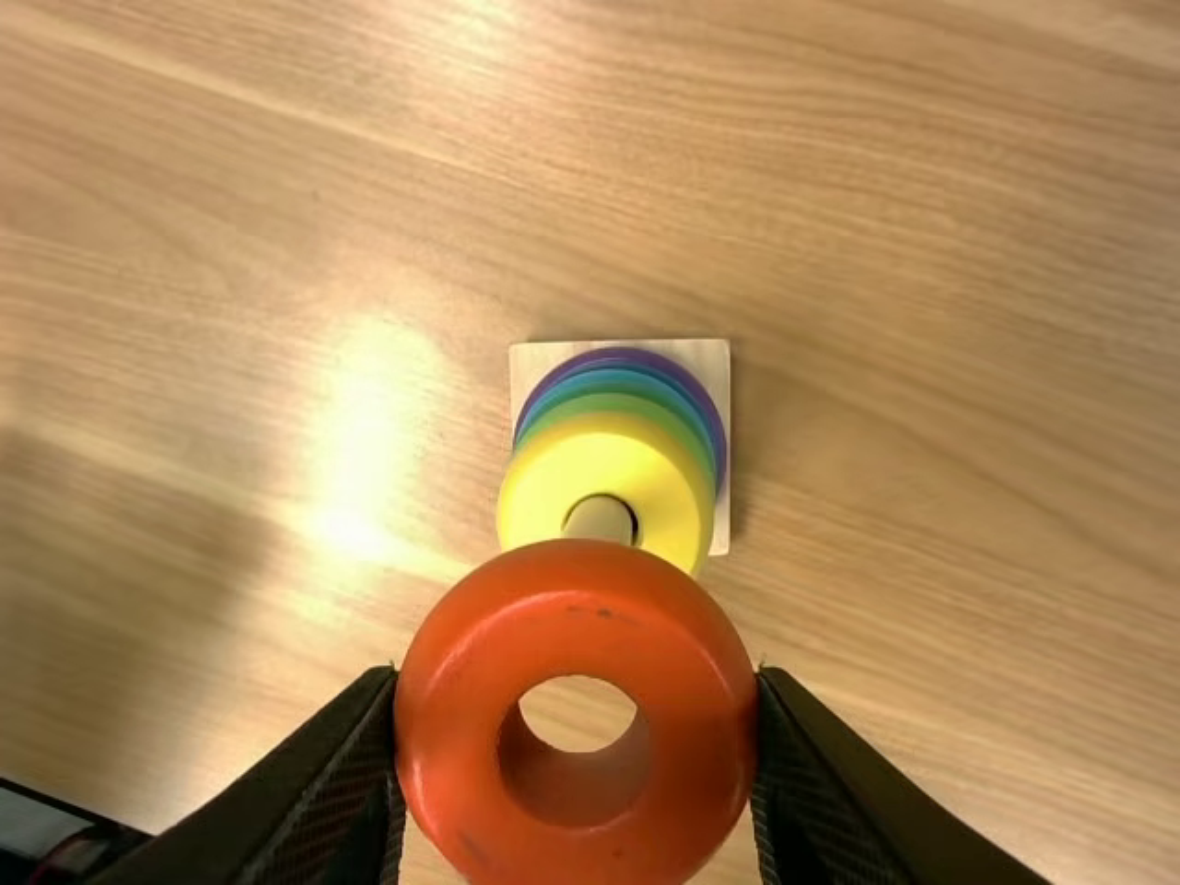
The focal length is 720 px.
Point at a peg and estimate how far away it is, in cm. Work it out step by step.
Location: (600, 522)
Edges: (568, 514), (634, 522)
Apparent size = sqrt((634 - 568)^2 + (522 - 514)^2) = 66 px
Physical size ≈ 1.4 cm
Depth = focal length * physical size / apparent size = 720 * 1.4 / 66 = 15.3 cm
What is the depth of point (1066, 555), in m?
0.285
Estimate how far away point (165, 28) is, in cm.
28.4
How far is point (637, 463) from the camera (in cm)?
15.4
